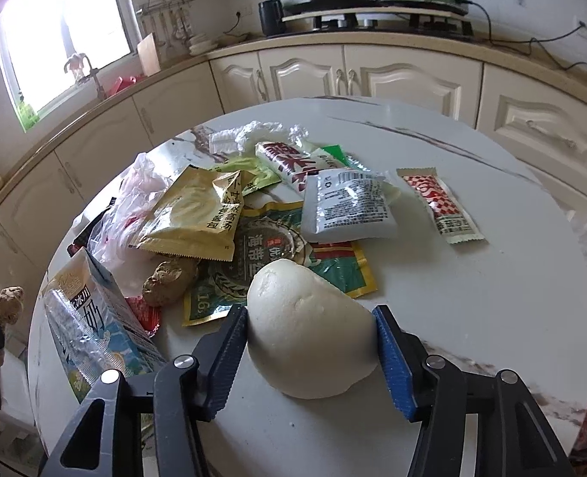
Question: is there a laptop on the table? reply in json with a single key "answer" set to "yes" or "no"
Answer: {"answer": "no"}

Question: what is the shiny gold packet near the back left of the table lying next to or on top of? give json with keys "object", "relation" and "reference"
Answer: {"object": "gold packet", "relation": "next to", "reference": "crumpled clear and pinkish plastic wrap"}

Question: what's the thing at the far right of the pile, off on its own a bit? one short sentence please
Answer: it's a small red and silver wrapper or packet.

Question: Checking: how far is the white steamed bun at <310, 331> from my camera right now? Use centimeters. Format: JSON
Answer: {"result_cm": 9.3}

